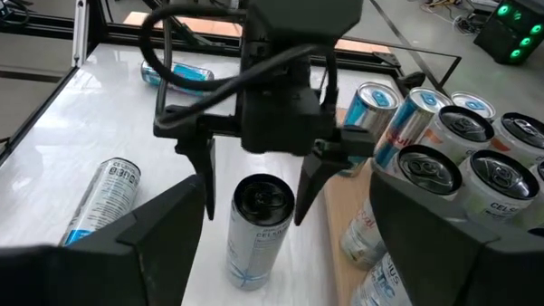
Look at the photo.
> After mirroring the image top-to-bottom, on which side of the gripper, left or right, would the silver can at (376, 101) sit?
right
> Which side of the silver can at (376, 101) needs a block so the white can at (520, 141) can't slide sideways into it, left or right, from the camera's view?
right
